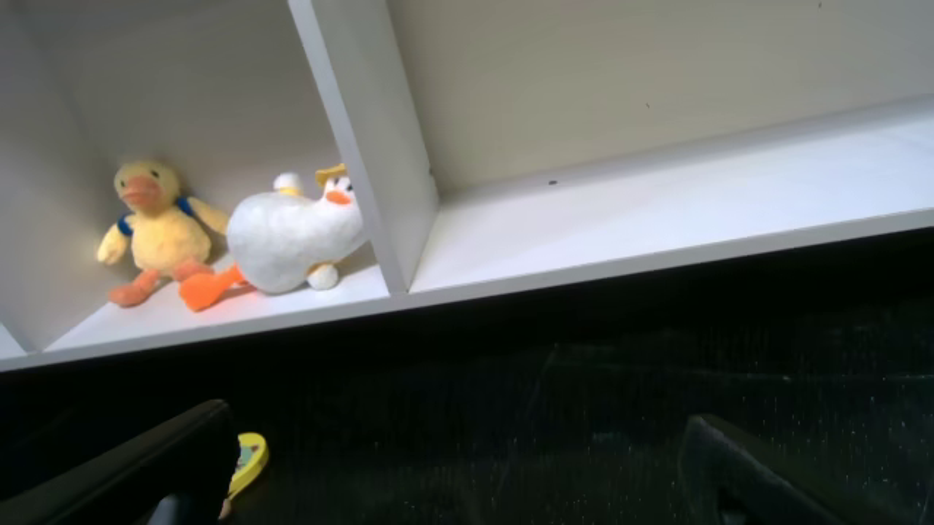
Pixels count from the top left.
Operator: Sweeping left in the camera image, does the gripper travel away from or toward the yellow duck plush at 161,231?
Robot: Toward.
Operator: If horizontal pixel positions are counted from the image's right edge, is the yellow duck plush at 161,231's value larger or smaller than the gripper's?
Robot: Larger.
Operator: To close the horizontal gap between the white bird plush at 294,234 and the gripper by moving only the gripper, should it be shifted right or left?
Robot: Left.
